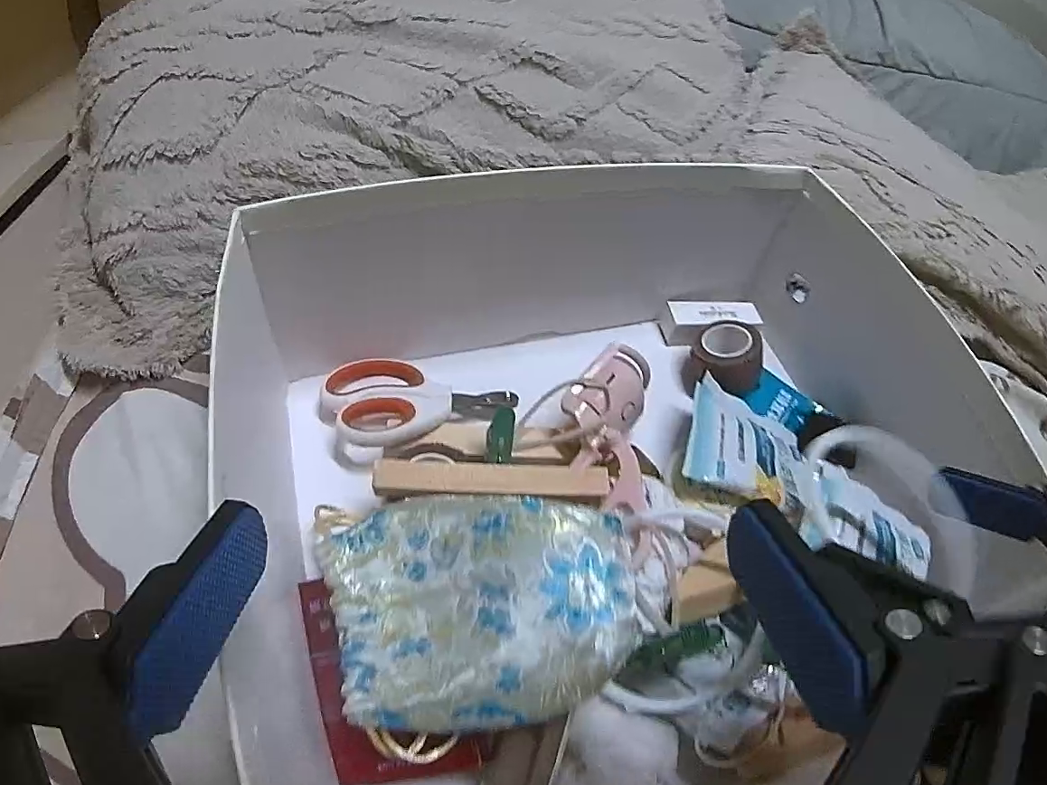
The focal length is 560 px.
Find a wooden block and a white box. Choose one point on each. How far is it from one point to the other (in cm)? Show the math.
Wooden block: pixel (394, 479), depth ≈ 21.3 cm
White box: pixel (544, 260), depth ≈ 27.5 cm
Difference across the image ≈ 11.6 cm
Depth difference = 27.5 - 21.3 = 6.2 cm
Distance = sqrt(difference across the image^2 + depth difference^2) = sqrt(11.6^2 + 6.2^2) = 13.2 cm
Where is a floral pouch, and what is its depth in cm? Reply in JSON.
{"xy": [479, 614], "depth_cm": 16.1}
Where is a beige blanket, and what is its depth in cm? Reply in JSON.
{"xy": [544, 23], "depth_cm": 40.8}
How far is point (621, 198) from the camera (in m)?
0.26
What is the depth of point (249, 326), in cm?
20.8
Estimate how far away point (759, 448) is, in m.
0.25
